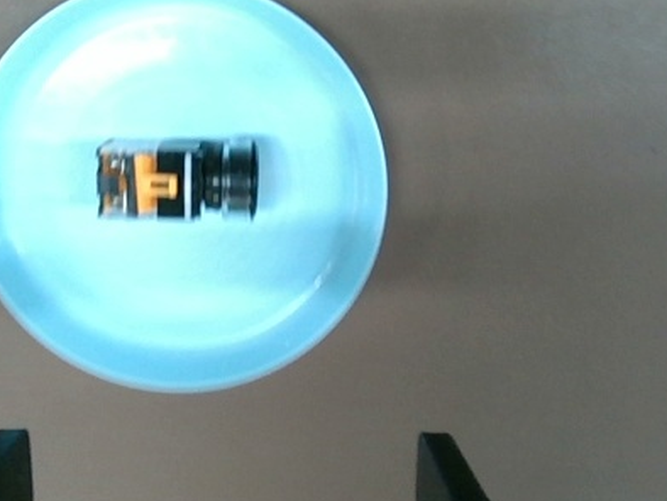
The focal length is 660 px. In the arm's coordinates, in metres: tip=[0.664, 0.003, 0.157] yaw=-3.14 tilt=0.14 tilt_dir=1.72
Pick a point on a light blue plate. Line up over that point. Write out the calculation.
Light blue plate: at (203, 305)
Spot straight below the gripper: (235, 277)
Offset right in the image ≈ -0.016 m
Offset up in the image ≈ -0.014 m
Image right, in the arm's axes = (cos(yaw), sin(yaw)) = (cos(-3.14), sin(-3.14)) = (-1.000, -0.002)
Image up, in the arm's axes = (-sin(yaw), cos(yaw)) = (0.002, -1.000)
Move = offset right · image right + offset up · image up = -0.016 · (-1.000, -0.002) + (-0.014) · (0.002, -1.000) = (0.016, 0.014) m
Target = tip + move = (0.664, 0.003) + (0.016, 0.014) = (0.680, 0.017) m
Distance to move = √(0.016² + 0.014²) = 0.021 m
Already lined up (within 0.02 m)? 0.021 ≥ 0.02, so no
